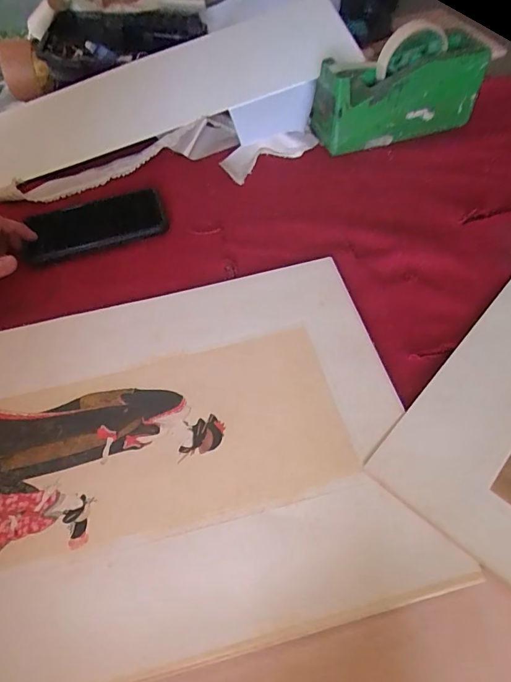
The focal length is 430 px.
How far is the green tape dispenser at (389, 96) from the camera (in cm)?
52.5
